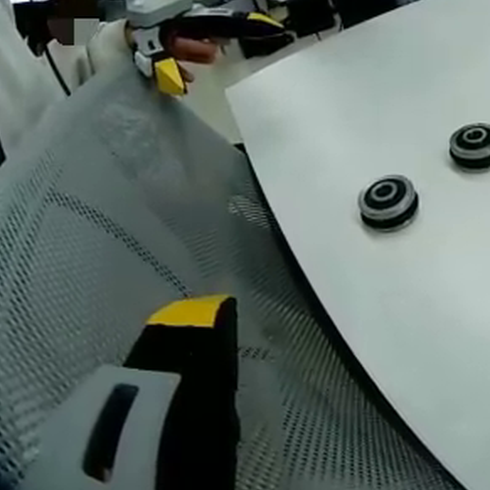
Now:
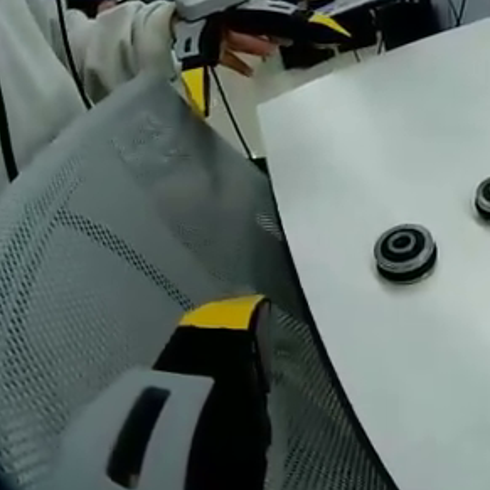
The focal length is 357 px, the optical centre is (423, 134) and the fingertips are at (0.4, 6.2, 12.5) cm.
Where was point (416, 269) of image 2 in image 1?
[399, 216]
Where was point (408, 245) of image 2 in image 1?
[390, 193]
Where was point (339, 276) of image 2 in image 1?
[326, 231]
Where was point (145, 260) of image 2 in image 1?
[133, 237]
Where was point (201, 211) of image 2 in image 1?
[180, 193]
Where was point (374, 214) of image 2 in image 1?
[353, 173]
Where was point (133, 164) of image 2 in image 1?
[116, 144]
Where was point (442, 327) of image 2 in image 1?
[430, 271]
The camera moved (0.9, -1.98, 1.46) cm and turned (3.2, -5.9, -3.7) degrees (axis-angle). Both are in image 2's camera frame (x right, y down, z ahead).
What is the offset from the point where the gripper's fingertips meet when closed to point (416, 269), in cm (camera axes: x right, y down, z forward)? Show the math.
Match in image 1: (399, 216)
Lens distortion: too large to triangulate
Estimated depth ≈ 21.6 cm
Right of the camera ≈ -0.5 cm
Down from the camera ≈ 8.6 cm
Offset = (right, down, depth) - fingertips = (-0.5, 8.6, 21.6) - (0.4, 6.2, 12.5) = (-0.9, 2.4, 9.1) cm
Would closing now pinch that exact spot? no
